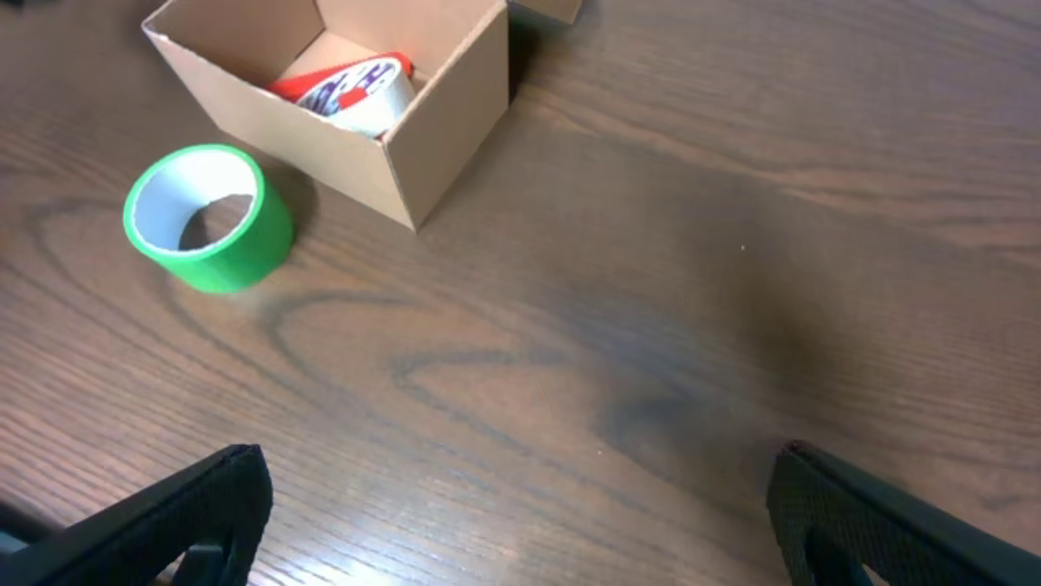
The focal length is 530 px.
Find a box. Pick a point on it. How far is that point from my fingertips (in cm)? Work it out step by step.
Where the fingertips would meet: at (514, 484), depth: about 9.5 cm
Box: at (441, 114), depth: about 33.0 cm
Ahead = object depth - fingertip depth = 33.0 - 9.5 = 23.5 cm
Right of the fingertips: about -4.6 cm
Down from the fingertips: about -14.5 cm
Distance = sqrt(ahead^2 + right^2 + down^2) = sqrt(23.5^2 + (-4.6)^2 + (-14.5)^2) = 28.0 cm
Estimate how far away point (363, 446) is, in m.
0.321
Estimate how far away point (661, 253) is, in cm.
37.3
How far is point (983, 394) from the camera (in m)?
0.331
